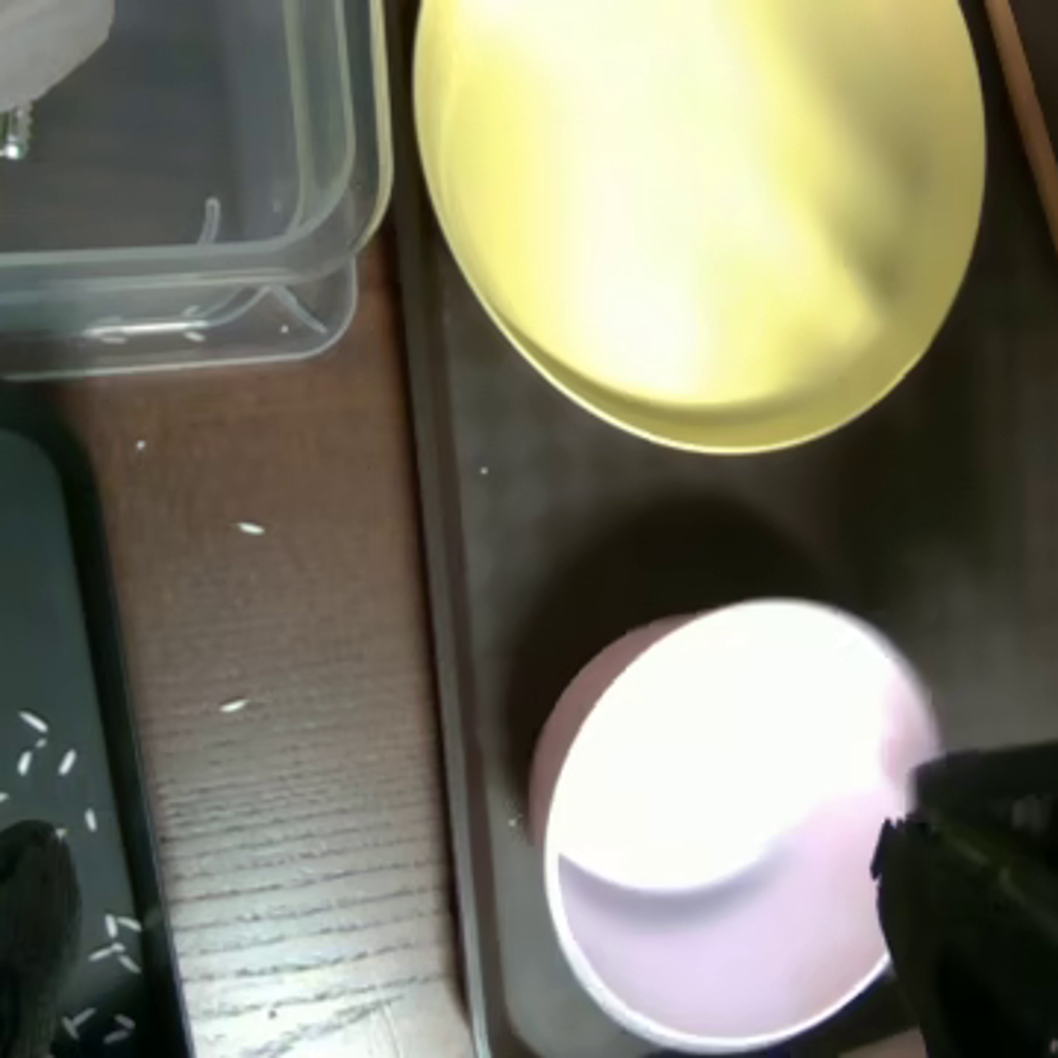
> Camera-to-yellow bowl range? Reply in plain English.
The range from the camera to the yellow bowl is 11.4 inches.
